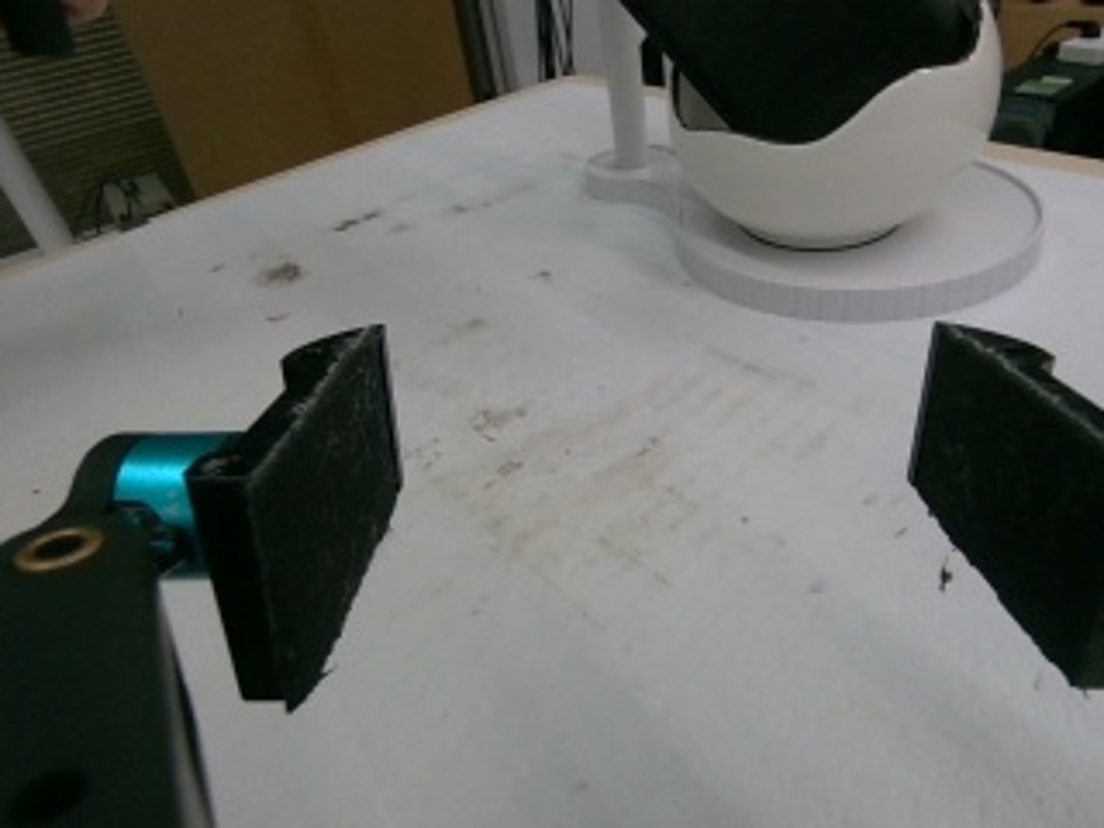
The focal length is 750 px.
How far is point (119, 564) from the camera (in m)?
0.066
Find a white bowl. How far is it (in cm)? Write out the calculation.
Position in the image: (822, 194)
Edge pixels: (691, 184), (995, 104)
Span in the image = sqrt((995 - 691)^2 + (184 - 104)^2) = 314 px
True span: about 12.0 cm
Distance from the camera = focal length * true span / span in the image = 750 * 12.0 / 314 = 28.7 cm
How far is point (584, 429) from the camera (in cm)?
27.1
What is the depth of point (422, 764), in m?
0.177
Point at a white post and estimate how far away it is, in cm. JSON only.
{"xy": [39, 215], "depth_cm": 190.7}
